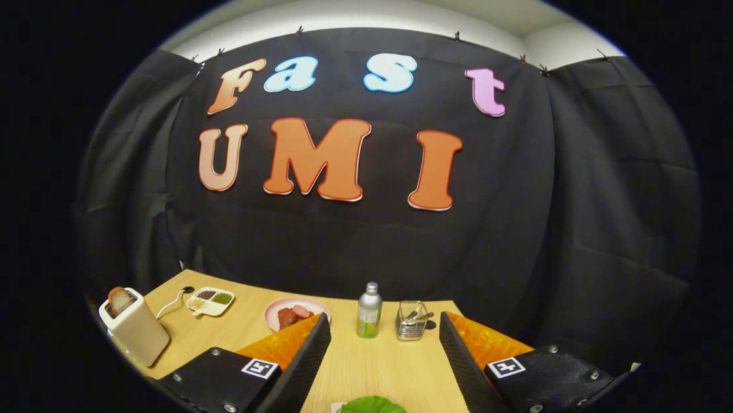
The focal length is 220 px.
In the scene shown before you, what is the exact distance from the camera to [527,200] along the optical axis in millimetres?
681

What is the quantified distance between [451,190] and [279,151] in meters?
0.614

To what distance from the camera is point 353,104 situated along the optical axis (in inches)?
26.63

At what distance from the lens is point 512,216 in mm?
693

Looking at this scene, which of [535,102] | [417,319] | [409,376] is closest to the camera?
[409,376]

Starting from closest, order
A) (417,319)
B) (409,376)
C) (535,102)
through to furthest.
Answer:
1. (409,376)
2. (417,319)
3. (535,102)

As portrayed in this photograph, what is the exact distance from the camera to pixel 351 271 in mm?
749

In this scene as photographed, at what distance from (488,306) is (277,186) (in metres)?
1.012

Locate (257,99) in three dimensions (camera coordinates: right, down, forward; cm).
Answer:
(-44.6, -50.0, 69.6)

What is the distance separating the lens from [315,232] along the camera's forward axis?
29.23 inches

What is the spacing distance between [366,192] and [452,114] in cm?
43.6

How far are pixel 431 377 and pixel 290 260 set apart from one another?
650mm

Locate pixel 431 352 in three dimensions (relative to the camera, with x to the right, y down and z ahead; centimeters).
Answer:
(15.0, 40.1, 39.7)

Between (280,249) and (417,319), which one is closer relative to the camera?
(417,319)

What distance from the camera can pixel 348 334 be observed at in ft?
1.555

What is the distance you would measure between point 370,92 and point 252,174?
0.536 meters

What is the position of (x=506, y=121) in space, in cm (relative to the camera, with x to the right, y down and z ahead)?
(51.6, -39.1, 65.0)

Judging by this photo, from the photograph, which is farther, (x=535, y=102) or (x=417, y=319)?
(x=535, y=102)

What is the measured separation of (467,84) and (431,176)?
44.8 cm

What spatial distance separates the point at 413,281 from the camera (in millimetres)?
742

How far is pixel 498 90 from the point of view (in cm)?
64.6

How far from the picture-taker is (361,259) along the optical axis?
2.428 ft

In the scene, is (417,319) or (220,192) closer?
(417,319)
